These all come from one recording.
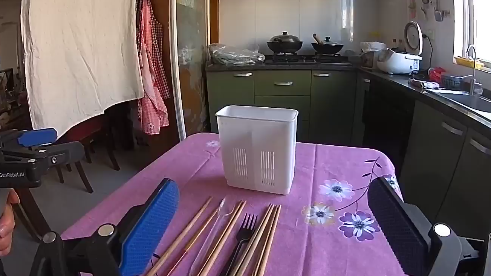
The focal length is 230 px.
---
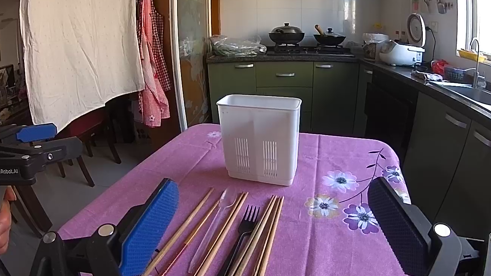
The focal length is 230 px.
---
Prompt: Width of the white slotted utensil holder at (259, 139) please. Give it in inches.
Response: roughly 5.5 inches

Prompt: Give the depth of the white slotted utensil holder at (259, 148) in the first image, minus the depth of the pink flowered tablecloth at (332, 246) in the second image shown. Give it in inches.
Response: 4.7 inches

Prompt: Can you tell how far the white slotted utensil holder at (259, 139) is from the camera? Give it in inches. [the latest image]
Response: roughly 15.9 inches

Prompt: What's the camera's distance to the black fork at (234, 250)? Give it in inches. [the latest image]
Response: roughly 11.3 inches

